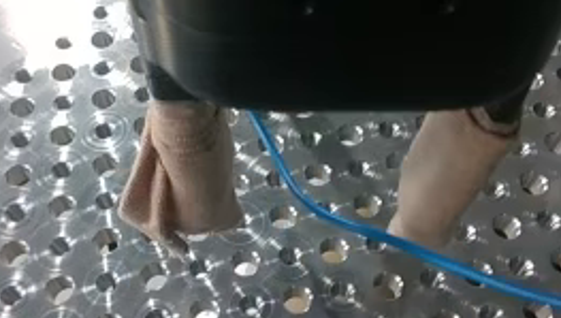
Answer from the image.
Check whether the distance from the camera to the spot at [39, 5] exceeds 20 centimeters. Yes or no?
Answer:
yes
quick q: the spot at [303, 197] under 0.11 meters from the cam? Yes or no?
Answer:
no
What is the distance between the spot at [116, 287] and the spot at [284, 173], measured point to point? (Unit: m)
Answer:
0.066 meters
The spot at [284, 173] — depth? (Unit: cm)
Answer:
22.0 centimeters
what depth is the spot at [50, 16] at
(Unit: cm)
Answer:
25.7 centimeters
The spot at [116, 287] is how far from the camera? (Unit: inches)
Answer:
7.8 inches
